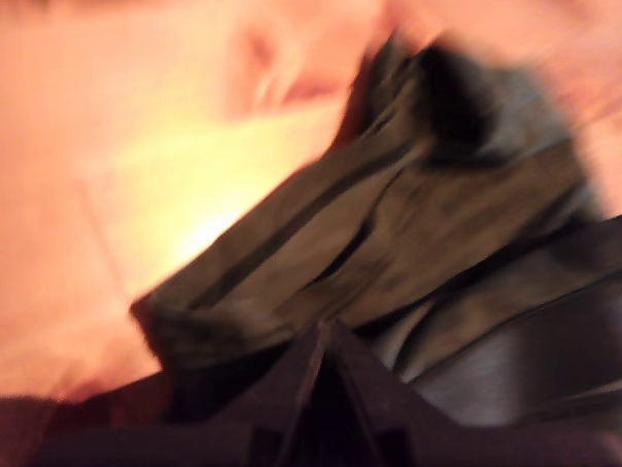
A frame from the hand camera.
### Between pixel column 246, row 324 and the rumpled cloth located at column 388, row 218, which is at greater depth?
rumpled cloth located at column 388, row 218

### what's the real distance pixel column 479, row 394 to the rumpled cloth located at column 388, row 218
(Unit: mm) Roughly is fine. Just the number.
76

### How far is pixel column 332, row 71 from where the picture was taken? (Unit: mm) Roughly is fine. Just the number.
186

